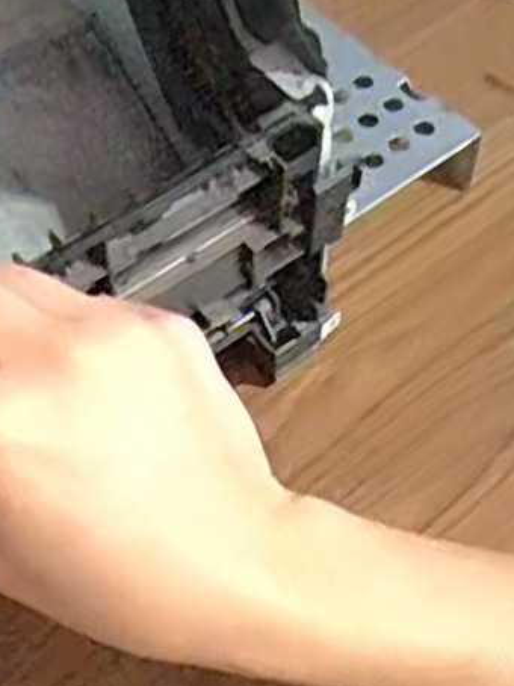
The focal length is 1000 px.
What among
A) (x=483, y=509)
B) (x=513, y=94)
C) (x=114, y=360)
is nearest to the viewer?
(x=114, y=360)

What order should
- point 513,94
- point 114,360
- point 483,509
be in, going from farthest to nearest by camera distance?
point 513,94
point 483,509
point 114,360

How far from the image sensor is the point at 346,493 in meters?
0.40

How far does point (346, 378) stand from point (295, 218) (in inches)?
4.54

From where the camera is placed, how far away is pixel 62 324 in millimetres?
233

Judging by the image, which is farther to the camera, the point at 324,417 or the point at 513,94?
the point at 513,94

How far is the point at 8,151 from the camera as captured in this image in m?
0.40

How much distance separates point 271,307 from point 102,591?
7.14 inches

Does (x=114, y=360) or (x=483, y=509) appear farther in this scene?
(x=483, y=509)

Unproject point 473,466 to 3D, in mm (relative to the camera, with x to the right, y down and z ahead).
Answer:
(89, 51, 403)

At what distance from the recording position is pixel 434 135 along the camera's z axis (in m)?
0.46

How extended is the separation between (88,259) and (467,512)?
0.19 metres

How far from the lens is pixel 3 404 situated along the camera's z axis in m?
0.21

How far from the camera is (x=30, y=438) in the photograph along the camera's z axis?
21.2cm

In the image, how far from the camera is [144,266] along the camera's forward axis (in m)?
0.31

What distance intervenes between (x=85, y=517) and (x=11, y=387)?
3.2 centimetres

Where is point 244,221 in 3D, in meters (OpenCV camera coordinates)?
(-0.004, -0.039, 0.326)

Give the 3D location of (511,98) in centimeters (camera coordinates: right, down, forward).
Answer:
(13.7, -13.0, 53.7)

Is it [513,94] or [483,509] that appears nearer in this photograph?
[483,509]

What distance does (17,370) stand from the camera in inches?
8.66

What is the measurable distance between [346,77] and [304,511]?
28.3 centimetres

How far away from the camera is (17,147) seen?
1.330ft
